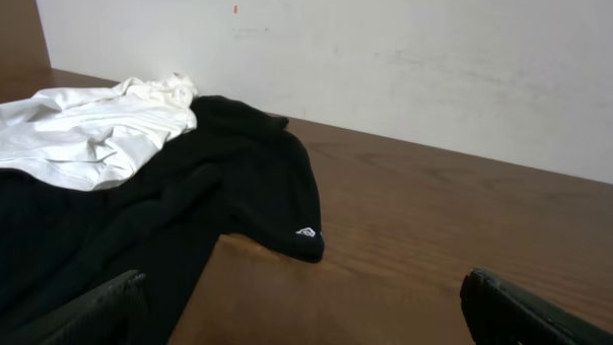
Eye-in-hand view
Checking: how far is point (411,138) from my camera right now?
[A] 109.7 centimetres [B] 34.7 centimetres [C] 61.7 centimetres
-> [C]
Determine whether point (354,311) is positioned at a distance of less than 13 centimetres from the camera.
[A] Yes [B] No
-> [B]
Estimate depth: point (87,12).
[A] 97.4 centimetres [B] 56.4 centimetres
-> [B]
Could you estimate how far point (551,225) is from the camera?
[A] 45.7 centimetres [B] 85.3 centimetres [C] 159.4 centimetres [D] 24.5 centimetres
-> [A]
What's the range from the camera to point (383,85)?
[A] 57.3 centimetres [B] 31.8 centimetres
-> [A]
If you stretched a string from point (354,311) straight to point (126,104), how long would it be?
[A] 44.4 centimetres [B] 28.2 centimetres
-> [A]
